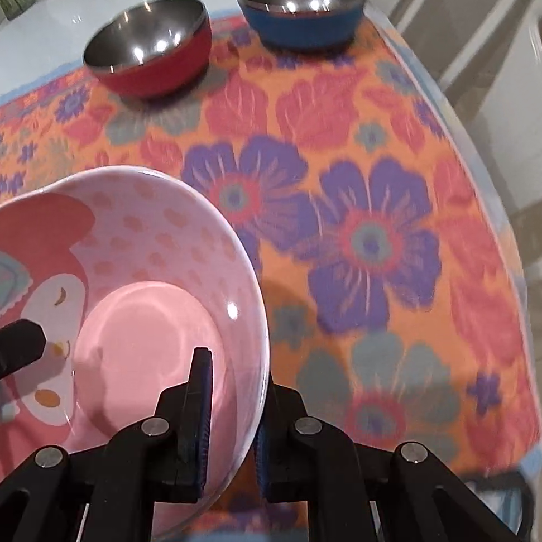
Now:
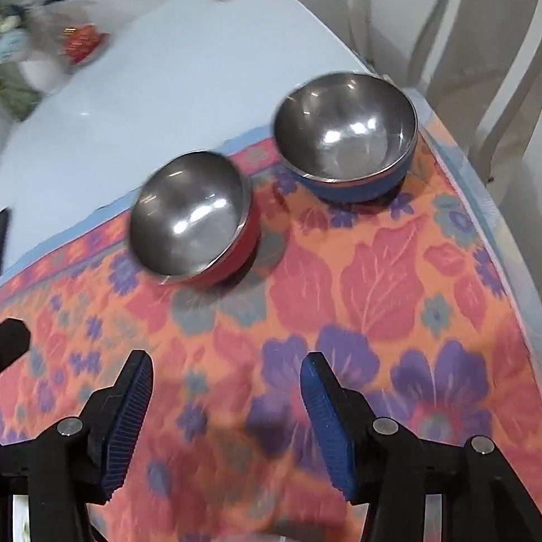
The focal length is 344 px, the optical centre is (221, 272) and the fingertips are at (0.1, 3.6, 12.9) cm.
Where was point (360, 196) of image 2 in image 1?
[304, 40]
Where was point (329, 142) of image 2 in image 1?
[286, 9]
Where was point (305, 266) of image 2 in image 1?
[244, 93]
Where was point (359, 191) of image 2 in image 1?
[302, 31]
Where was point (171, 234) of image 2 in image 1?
[126, 54]
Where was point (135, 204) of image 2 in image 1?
[102, 30]
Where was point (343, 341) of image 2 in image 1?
[270, 148]
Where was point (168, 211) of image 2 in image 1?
[129, 42]
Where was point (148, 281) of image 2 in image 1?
[91, 108]
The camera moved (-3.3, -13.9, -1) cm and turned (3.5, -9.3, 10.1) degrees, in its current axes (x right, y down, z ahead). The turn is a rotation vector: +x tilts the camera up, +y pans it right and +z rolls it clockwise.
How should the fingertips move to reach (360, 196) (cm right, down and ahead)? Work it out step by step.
Same point in image 1: (304, 40)
Lens distortion: too large to triangulate
Estimated depth ≈ 24.6 cm
Right of the camera ≈ 10.7 cm
Down from the camera ≈ -5.8 cm
From the fingertips = (right, down, depth) − fingertips = (10.7, -5.8, 24.6) − (0.1, 3.6, 12.9) = (10.6, -9.4, 11.7) cm
Between the fingers? no
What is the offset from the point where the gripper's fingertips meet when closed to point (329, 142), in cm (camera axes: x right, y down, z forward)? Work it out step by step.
Same point in image 1: (286, 9)
Lens distortion: too large to triangulate
Estimated depth ≈ 27.9 cm
Right of the camera ≈ 9.5 cm
Down from the camera ≈ -11.5 cm
From the fingertips = (right, down, depth) − fingertips = (9.5, -11.5, 27.9) − (0.1, 3.6, 12.9) = (9.4, -15.1, 15.0) cm
Between the fingers? no
